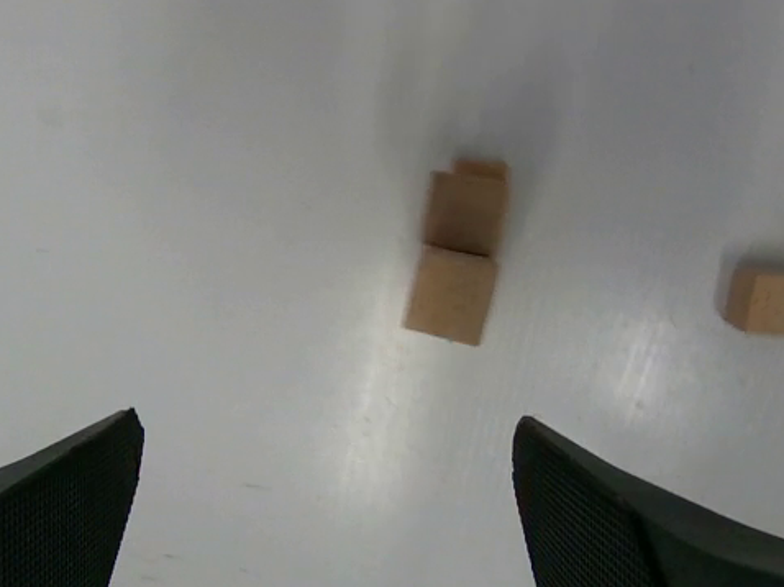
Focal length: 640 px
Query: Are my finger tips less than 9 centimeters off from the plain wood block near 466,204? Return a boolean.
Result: False
